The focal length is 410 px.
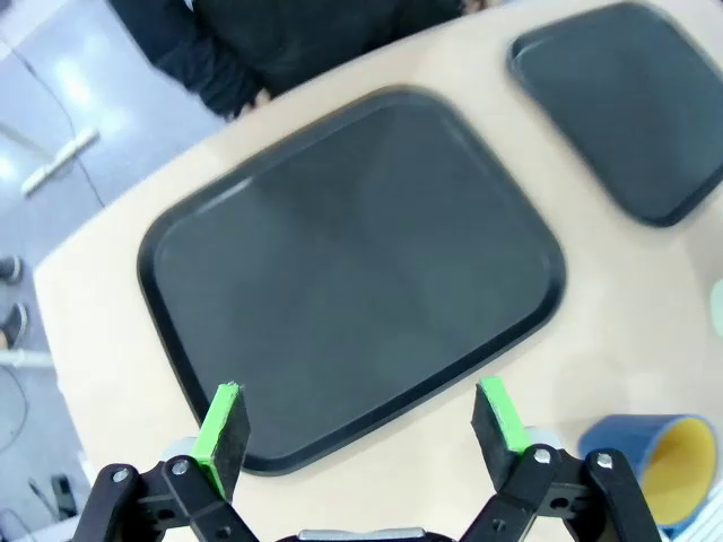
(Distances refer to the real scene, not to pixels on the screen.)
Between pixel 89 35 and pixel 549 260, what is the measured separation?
2.553 m

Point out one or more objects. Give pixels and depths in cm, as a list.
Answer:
- mug [661, 469]: 23.3 cm

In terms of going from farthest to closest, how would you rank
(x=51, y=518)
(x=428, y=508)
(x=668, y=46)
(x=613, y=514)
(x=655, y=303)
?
(x=51, y=518), (x=668, y=46), (x=655, y=303), (x=428, y=508), (x=613, y=514)

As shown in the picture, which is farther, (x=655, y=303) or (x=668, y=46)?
(x=668, y=46)

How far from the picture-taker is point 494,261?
33.6 centimetres

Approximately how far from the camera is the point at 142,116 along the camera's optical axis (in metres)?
1.448

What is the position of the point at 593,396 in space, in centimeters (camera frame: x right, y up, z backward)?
(20.4, -10.4, -30.7)

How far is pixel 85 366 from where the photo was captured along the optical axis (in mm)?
345

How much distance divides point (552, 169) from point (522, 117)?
64 millimetres

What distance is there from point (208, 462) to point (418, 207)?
0.961ft

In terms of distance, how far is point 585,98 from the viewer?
0.368 metres

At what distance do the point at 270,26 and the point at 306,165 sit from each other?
19.8 centimetres

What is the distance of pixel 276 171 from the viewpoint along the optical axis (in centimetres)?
37.1

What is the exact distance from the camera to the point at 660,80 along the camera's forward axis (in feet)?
1.203

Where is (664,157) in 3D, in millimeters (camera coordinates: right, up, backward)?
(335, 132, -347)

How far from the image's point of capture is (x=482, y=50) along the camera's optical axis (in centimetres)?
39.3

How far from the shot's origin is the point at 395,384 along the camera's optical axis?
32.0 cm

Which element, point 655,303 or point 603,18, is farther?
point 603,18
